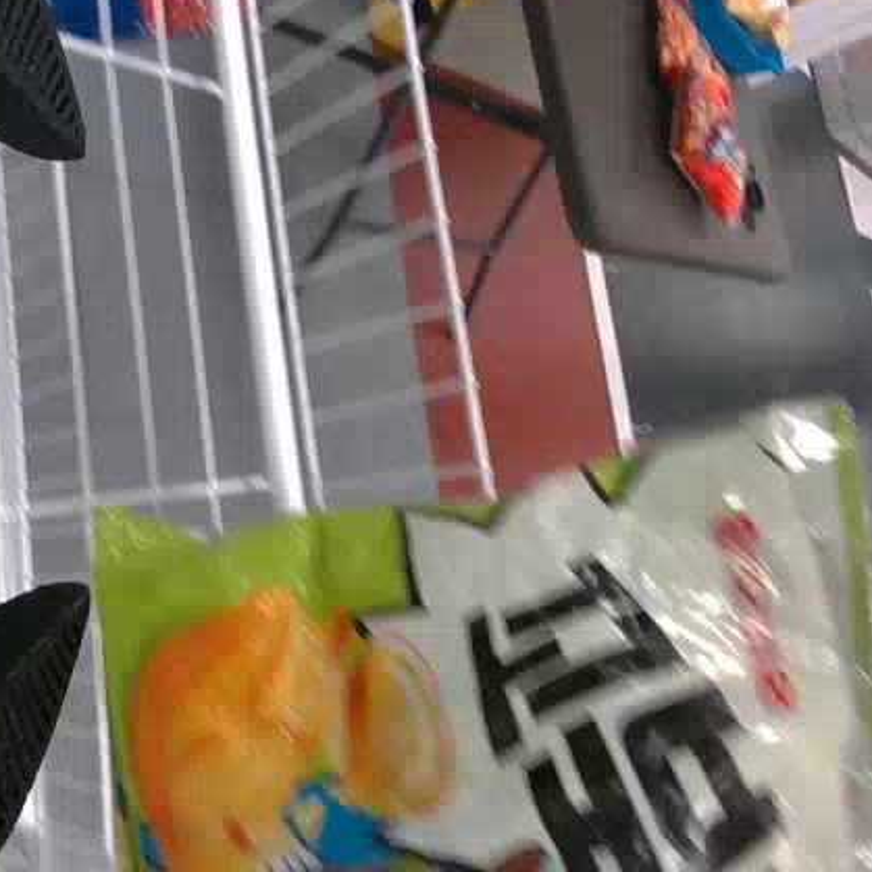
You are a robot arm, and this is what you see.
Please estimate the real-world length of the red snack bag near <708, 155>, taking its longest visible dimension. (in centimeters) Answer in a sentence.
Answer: The estimate for the length of the red snack bag near <708, 155> is 21.5 cm.
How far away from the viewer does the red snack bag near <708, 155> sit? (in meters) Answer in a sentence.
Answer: The red snack bag near <708, 155> lies at roughly 1.119 m from the camera.
